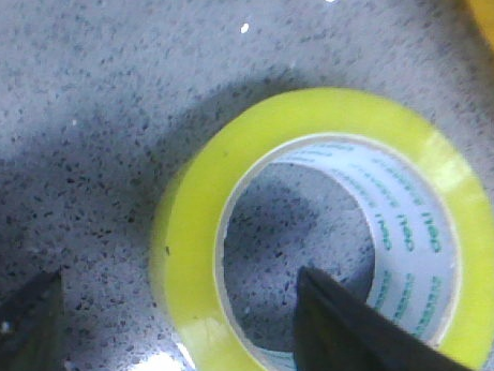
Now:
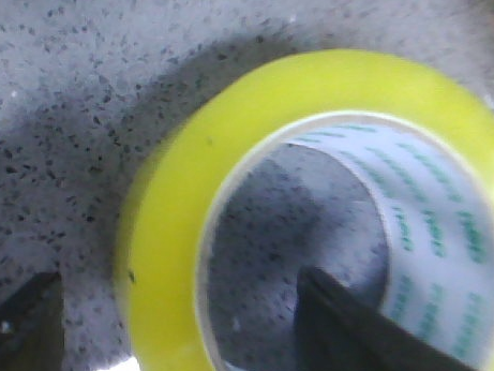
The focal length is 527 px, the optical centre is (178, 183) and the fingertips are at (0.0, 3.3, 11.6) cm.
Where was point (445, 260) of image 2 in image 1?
[414, 253]
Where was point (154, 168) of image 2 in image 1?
[182, 177]
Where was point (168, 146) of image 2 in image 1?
[193, 160]
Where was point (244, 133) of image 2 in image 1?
[252, 147]
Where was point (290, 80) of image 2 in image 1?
[284, 109]
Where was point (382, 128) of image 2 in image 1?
[358, 146]
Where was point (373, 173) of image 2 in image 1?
[358, 186]
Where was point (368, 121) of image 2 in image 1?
[347, 141]
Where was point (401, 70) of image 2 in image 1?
[373, 103]
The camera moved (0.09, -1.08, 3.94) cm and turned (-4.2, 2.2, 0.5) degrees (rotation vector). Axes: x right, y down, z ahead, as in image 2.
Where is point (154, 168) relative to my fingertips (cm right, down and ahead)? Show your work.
Same point in image 1: (182, 177)
Lens distortion: small
Without the rotation = (182, 177) rotated by (4.2, -2.2, -0.5) degrees = (162, 138)
Shift in y = 138 - 168 = -30 px
Pixels from centre = 138 - 183 = -45 px
Depth = (focal length · move down - pixels from centre · move ahead) / shift = (527 · (-1.08) - (-45) · 3.94) / (-30) = (-569.16 - (-177.3)) / (-30) = -391.86 / (-30) = 13.1 cm
Right of the camera = (x - centre x) · depth / focal length = (154 - 178) · 13.1 / 527 = -0.6 cm
Down from the camera = (y - centre y) · depth / focal length = (168 - 183) · 13.1 / 527 = -0.4 cm
From the fingertips = (right, down, depth) - fingertips = (-0.6, -0.4, 13.1) - (0.0, 3.3, 11.6) = (-0.6, -3.7, 1.5) cm
Would the fingertips close on that exact spot? no
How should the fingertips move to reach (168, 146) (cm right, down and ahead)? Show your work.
Same point in image 1: (193, 160)
Lens distortion: small
Without the rotation = (193, 160) rotated by (4.2, -2.2, -0.5) degrees = (172, 121)
Shift in y = 121 - 146 = -25 px
Pixels from centre = 121 - 183 = -62 px
Depth = (focal length · move down - pixels from centre · move ahead) / shift = (527 · (-1.08) - (-62) · 3.94) / (-25) = (-569.16 - (-244.28)) / (-25) = -324.88 / (-25) = 13.0 cm
Right of the camera = (x - centre x) · depth / focal length = (168 - 178) · 13.0 / 527 = -0.2 cm
Down from the camera = (y - centre y) · depth / focal length = (146 - 183) · 13.0 / 527 = -0.9 cm
From the fingertips = (right, down, depth) - fingertips = (-0.2, -0.9, 13.0) - (0.0, 3.3, 11.6) = (-0.2, -4.2, 1.4) cm
Would the fingertips close on that exact spot? no
